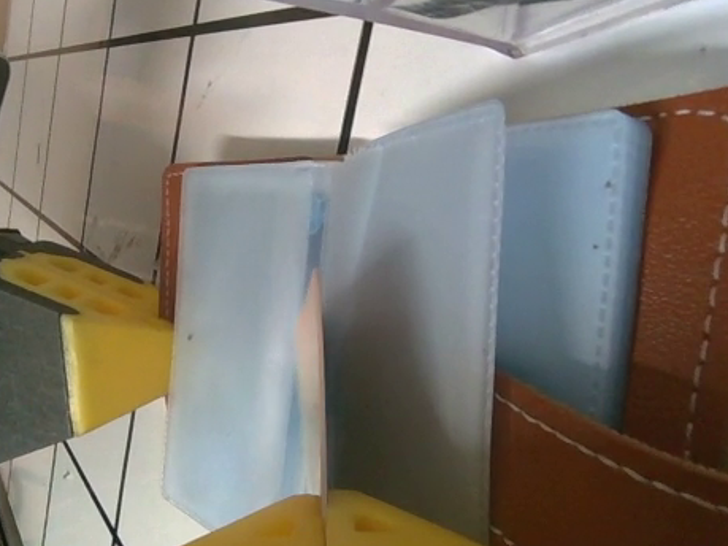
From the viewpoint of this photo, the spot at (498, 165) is 8.9 centimetres away.
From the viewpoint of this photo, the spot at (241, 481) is 15.0 centimetres away.
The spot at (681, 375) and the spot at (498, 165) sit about 3.5 centimetres from each other.
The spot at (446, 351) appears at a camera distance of 9.3 centimetres.
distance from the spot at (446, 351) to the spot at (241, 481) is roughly 8.1 centimetres
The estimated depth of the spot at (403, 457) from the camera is 9.7 centimetres.
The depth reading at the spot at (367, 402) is 10.6 centimetres.
